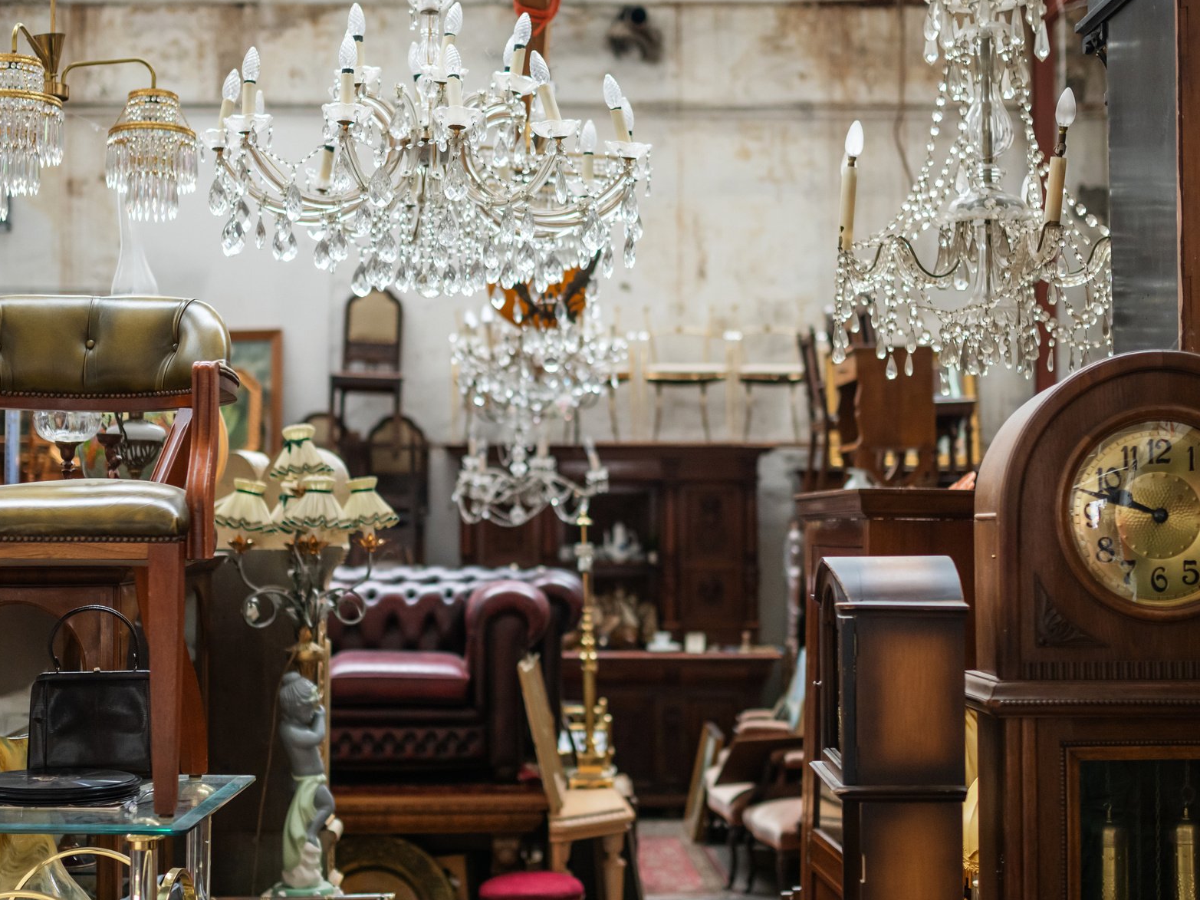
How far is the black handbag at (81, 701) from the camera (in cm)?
248.4
